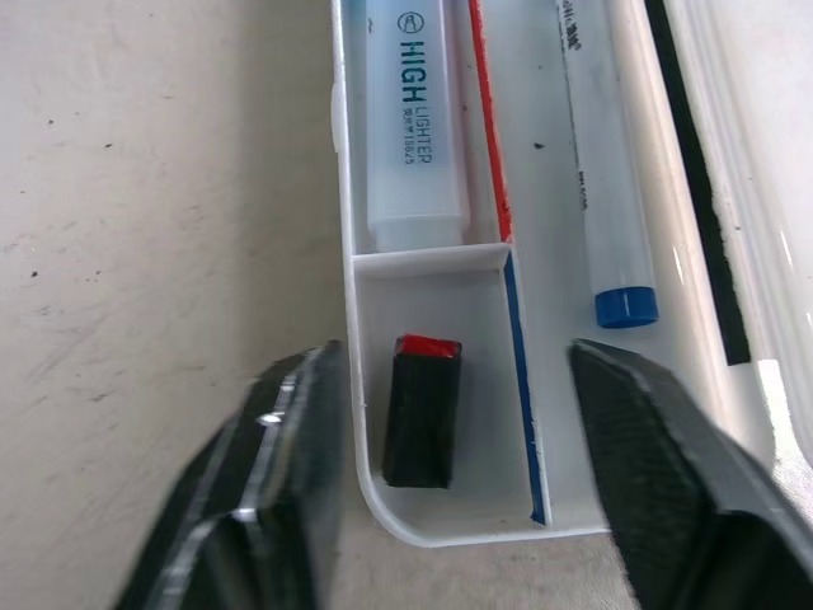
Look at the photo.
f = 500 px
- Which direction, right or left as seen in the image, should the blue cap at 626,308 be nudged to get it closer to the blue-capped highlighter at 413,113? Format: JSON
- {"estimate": "left"}
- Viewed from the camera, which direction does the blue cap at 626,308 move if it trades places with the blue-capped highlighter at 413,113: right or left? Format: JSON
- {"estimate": "left"}
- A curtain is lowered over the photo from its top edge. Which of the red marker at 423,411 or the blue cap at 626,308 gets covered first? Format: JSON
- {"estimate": "the blue cap"}
